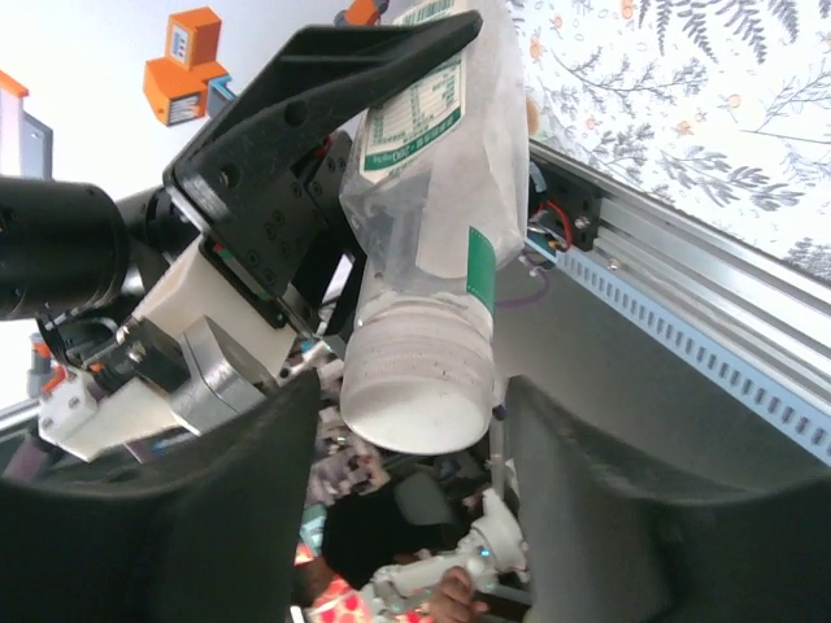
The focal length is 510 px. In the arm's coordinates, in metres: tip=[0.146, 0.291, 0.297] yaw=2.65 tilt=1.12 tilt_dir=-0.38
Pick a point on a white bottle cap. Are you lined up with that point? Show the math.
White bottle cap: at (417, 396)
Going straight down, the gripper lands: right of the image
Error right in the image ≈ 0.015 m (measured parallel to the ground, though from here the point appears left of the landing spot)
Error up in the image ≈ 0.021 m
Image right, in the arm's axes = (cos(yaw), sin(yaw)) = (cos(2.65), sin(2.65)) = (-0.882, 0.472)
Image up, in the arm's axes = (-sin(yaw), cos(yaw)) = (-0.472, -0.882)
Move = error right * image right + error up * image up = 0.015 * (-0.882, 0.472) + 0.021 * (-0.472, -0.882) = (-0.023, -0.011) m
New position = tip + move = (0.146, 0.291) + (-0.023, -0.011) = (0.123, 0.280) m
Length of the move = sqrt((-0.023)^2 + (-0.011)^2) = 0.025 m
Lined up (within 0.02 m)? 0.025 >= 0.02, so no
